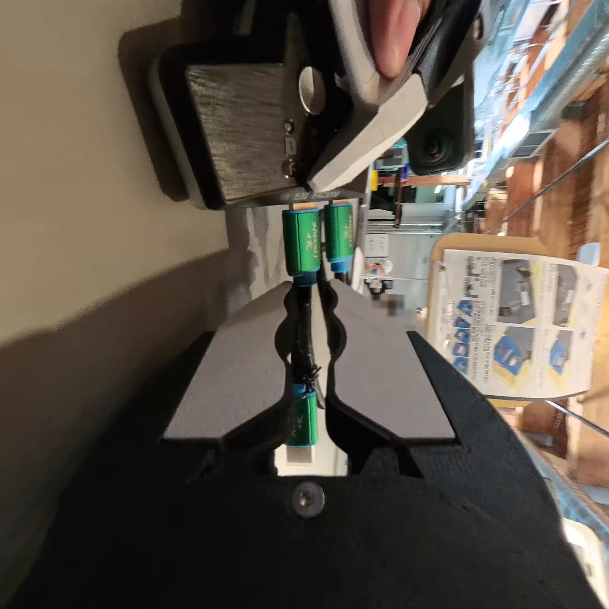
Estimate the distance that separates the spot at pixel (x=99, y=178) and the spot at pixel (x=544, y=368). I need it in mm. The distance is about 735 millimeters.
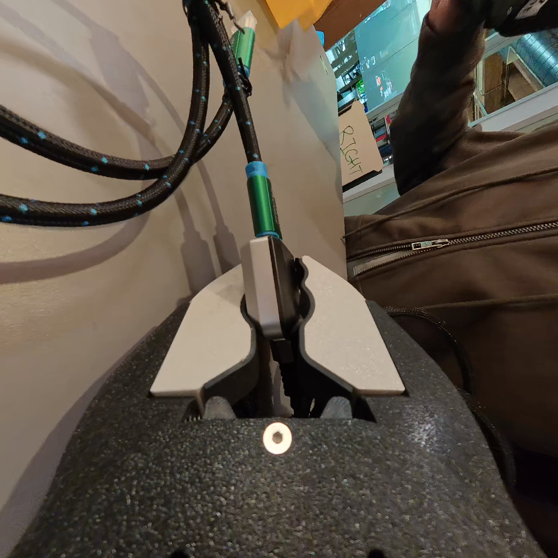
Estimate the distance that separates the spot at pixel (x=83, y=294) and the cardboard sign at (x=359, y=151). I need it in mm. The distance is about 907 millimeters.
